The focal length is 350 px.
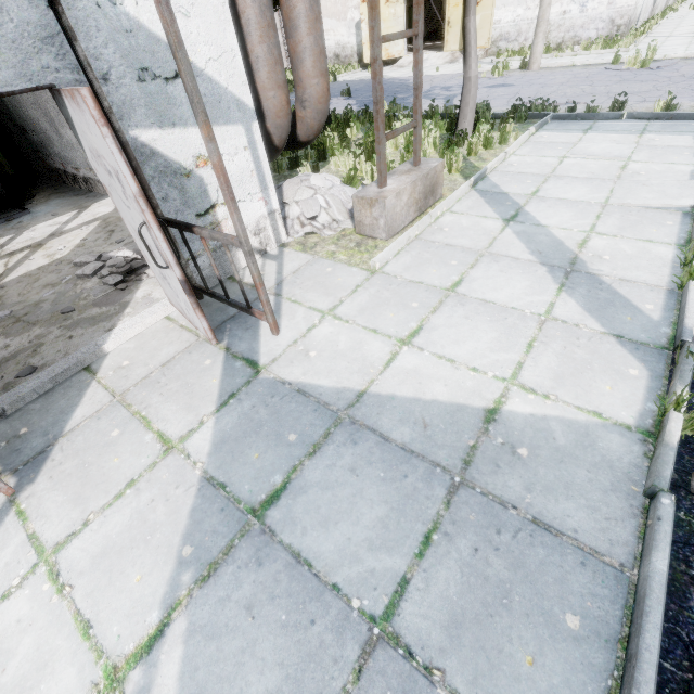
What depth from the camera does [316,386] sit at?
3148 millimetres

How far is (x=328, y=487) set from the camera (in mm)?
2441

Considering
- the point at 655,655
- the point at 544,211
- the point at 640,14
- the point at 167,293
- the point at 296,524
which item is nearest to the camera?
the point at 655,655

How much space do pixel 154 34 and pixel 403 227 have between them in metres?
3.53

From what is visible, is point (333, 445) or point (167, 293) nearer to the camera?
point (333, 445)

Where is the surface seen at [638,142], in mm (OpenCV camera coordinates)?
(5657, -3972, 6742)

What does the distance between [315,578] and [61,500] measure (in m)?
2.07

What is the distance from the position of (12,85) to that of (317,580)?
166 inches

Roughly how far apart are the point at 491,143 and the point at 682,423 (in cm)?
714

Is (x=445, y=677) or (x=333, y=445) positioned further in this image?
(x=333, y=445)

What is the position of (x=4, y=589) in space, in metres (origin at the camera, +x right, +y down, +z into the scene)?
(-2.18, 1.55, 2.21)

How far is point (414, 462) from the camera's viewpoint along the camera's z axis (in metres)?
2.50

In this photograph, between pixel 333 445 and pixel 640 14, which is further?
pixel 640 14

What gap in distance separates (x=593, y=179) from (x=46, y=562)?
813 centimetres

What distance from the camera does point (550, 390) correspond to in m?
2.80

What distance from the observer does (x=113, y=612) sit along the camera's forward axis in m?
2.05

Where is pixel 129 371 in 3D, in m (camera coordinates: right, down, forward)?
(-2.27, 0.25, 3.62)

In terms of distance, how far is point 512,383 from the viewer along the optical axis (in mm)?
2904

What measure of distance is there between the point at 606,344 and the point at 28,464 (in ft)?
16.7

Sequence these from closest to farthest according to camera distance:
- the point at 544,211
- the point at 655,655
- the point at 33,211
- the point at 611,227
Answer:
the point at 655,655
the point at 611,227
the point at 544,211
the point at 33,211

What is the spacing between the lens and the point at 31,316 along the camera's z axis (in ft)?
14.8

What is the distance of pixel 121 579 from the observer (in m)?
2.17

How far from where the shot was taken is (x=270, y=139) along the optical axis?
5410mm
